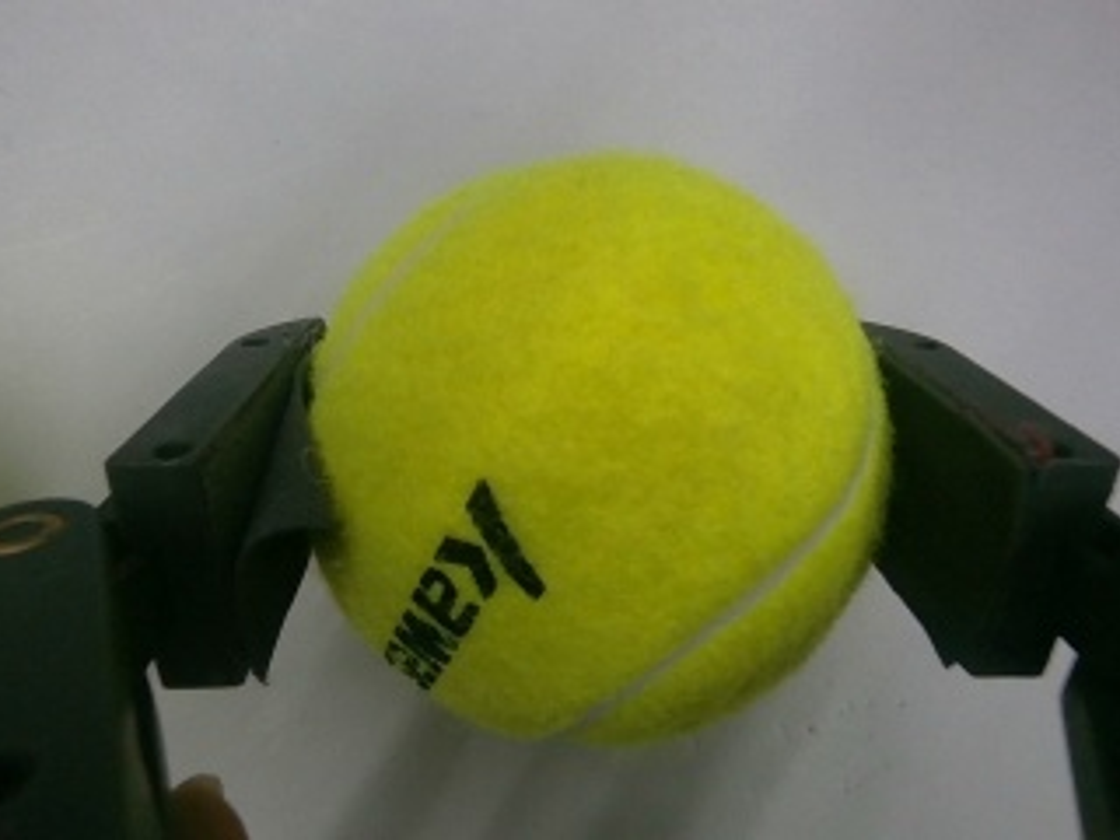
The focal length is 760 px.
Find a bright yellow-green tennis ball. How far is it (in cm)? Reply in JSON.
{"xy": [600, 407], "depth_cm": 5.6}
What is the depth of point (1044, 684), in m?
0.12
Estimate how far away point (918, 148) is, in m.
0.14
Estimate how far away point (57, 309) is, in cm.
12.5
